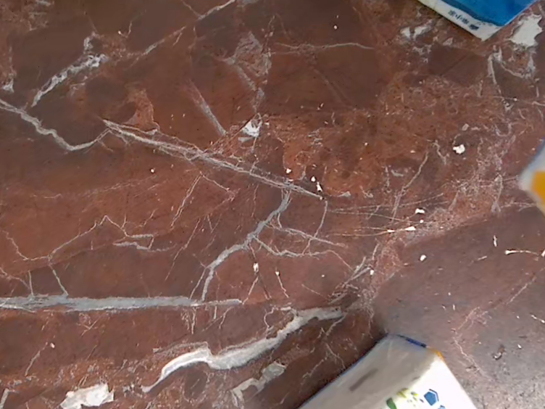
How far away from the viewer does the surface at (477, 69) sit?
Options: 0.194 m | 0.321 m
0.321 m

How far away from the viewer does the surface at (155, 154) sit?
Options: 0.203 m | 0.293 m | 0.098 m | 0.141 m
0.293 m

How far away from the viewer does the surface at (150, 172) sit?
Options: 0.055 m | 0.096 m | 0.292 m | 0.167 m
0.292 m

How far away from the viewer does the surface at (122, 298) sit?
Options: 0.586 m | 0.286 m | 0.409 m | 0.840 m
0.286 m

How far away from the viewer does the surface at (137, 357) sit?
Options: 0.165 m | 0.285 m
0.285 m

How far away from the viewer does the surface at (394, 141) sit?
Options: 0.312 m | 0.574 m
0.312 m

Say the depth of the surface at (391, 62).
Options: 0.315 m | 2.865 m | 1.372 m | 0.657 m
0.315 m

